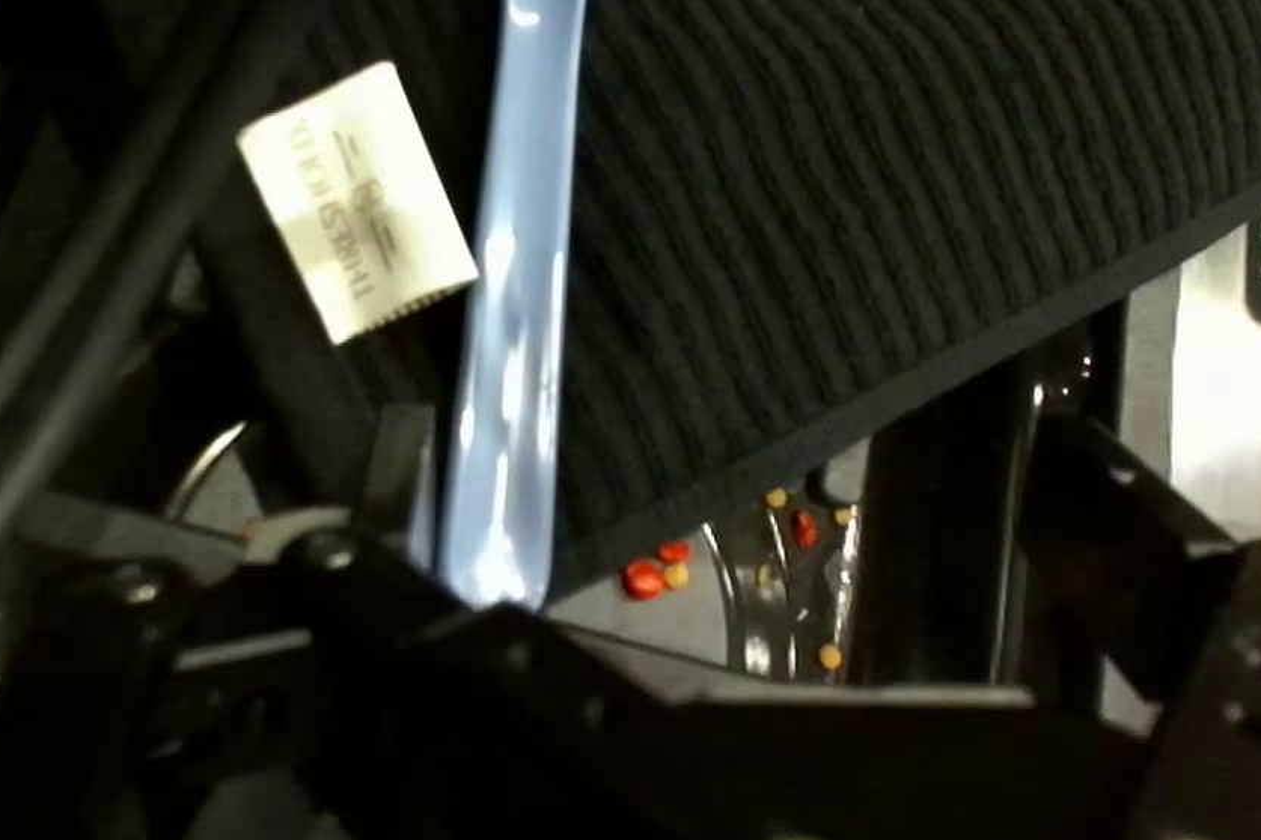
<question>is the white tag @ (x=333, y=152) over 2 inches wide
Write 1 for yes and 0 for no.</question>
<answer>0</answer>
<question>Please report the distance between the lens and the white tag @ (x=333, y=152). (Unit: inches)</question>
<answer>It's about 7.4 inches away.</answer>
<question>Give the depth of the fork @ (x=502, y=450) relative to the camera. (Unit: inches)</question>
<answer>It's 7.0 inches away.</answer>
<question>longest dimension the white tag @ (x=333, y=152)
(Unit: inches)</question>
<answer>1.6 inches or so.</answer>
